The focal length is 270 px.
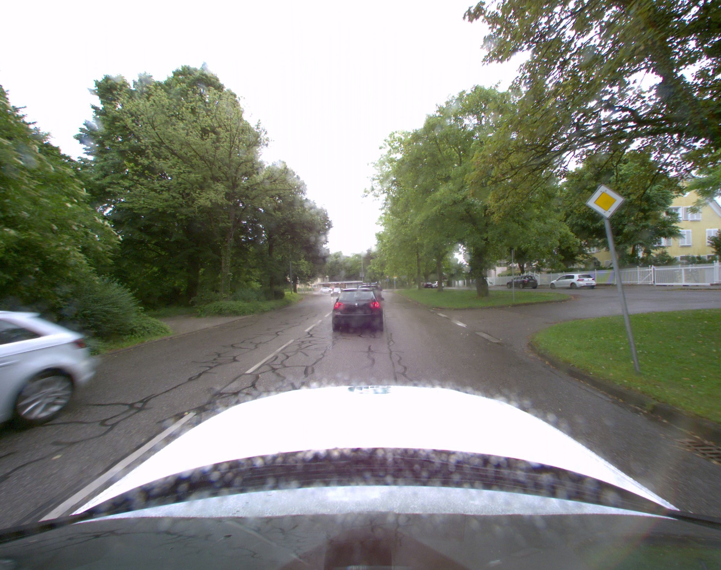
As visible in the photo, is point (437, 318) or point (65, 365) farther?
point (437, 318)

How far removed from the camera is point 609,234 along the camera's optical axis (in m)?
27.8

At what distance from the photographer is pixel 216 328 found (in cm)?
1137

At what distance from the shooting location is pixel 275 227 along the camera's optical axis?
74.7 ft

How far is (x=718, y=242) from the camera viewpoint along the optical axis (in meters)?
26.7

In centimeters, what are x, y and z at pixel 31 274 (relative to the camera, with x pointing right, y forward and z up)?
(-802, 647, 21)

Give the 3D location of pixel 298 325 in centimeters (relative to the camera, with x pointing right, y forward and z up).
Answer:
(-261, 1045, -162)

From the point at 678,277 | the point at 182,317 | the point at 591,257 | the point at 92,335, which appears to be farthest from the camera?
the point at 591,257

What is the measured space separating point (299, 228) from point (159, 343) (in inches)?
767

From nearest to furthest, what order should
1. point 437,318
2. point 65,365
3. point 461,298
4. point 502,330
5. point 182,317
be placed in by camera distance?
point 65,365 < point 502,330 < point 437,318 < point 182,317 < point 461,298

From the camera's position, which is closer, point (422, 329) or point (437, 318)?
point (422, 329)

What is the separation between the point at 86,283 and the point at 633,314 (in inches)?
640

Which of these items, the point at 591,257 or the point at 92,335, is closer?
the point at 92,335

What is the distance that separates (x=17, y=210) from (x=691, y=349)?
13390 mm

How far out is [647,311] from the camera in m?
9.62

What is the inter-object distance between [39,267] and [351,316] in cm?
703

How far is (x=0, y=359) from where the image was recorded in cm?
285

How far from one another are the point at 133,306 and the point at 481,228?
1839cm

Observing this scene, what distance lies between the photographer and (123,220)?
1586 cm

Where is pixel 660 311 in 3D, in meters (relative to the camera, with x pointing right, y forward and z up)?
(9.14, 8.37, -0.87)

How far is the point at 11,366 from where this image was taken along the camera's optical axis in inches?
116

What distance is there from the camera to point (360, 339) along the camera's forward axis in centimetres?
831

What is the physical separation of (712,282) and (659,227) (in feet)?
26.9
